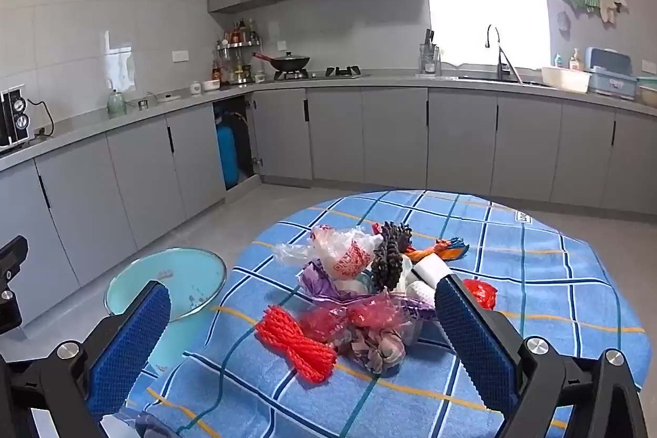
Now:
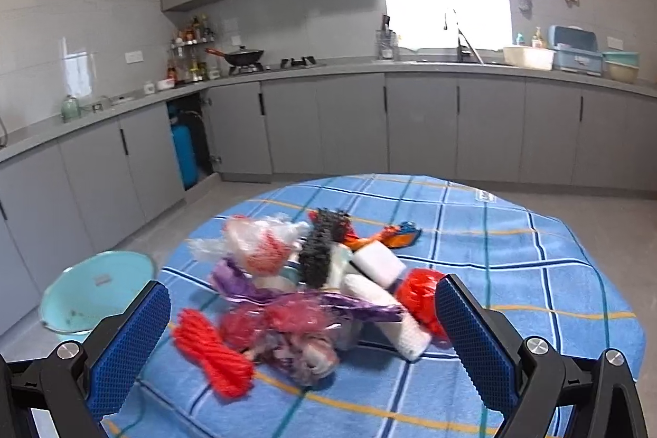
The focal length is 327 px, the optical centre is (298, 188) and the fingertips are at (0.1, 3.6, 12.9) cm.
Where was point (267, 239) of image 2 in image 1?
[353, 248]
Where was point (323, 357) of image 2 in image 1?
[396, 349]
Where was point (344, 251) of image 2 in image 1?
[406, 261]
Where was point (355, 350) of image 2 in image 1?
[415, 346]
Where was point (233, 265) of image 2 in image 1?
[320, 269]
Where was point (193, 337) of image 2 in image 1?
[279, 331]
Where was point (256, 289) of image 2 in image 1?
[337, 290]
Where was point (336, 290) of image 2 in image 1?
[404, 294]
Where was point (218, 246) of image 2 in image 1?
[303, 251]
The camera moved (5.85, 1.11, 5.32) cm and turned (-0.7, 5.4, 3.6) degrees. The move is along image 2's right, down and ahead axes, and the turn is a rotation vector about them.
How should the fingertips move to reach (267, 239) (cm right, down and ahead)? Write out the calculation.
Match in image 1: (353, 248)
Lens distortion: small
Without the rotation = (353, 248) rotated by (0.7, -5.4, -3.6) degrees = (325, 241)
Shift in x = 325 - 267 = 58 px
Pixels from centre = 325 - 298 = 27 px
Depth = (focal length * move right - pixels from centre * move ahead) / shift = (327 * 5.85 - 27 * 5.32) / 58 = (1912.95 - 143.64) / 58 = 1769.31 / 58 = 30.5 cm
Right of the camera = (x - centre x) * depth / focal length = (267 - 298) * 30.5 / 327 = -2.9 cm
Down from the camera = (y - centre y) * depth / focal length = (239 - 188) * 30.5 / 327 = 4.8 cm
From the fingertips = (right, down, depth) - fingertips = (-2.9, 4.8, 30.5) - (0.1, 3.6, 12.9) = (-3.0, 1.2, 17.6) cm
Would closing now pinch that exact spot? no
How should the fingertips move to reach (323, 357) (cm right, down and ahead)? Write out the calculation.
Match in image 1: (396, 349)
Lens distortion: too large to triangulate
Depth by eye ~ 24.5 cm
Right of the camera ~ 2.0 cm
Down from the camera ~ 14.0 cm
From the fingertips = (right, down, depth) - fingertips = (2.0, 14.0, 24.5) - (0.1, 3.6, 12.9) = (1.9, 10.4, 11.6) cm
Would closing now pinch that exact spot? no
